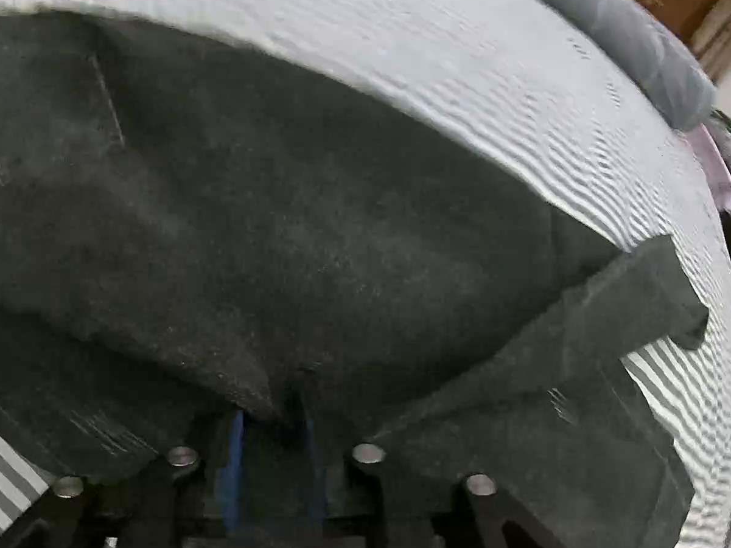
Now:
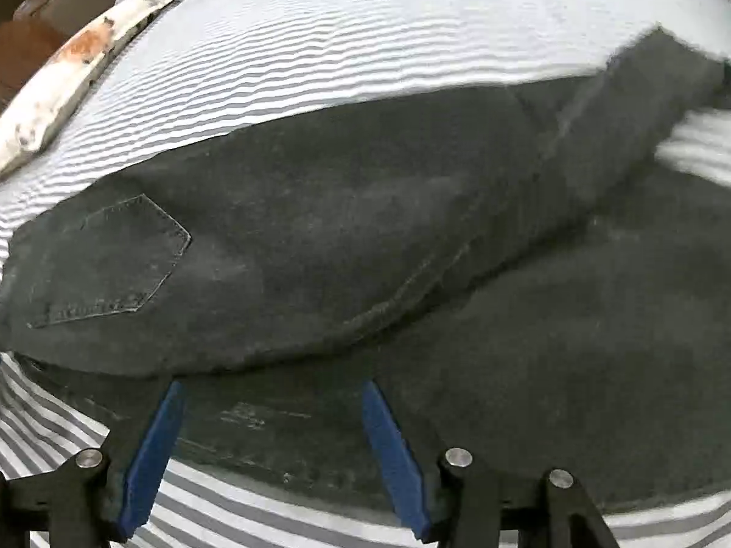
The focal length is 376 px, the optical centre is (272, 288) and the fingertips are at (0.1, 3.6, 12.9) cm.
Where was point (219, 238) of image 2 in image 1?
[160, 169]
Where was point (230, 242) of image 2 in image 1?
[175, 182]
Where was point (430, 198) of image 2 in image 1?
[439, 282]
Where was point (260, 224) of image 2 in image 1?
[234, 182]
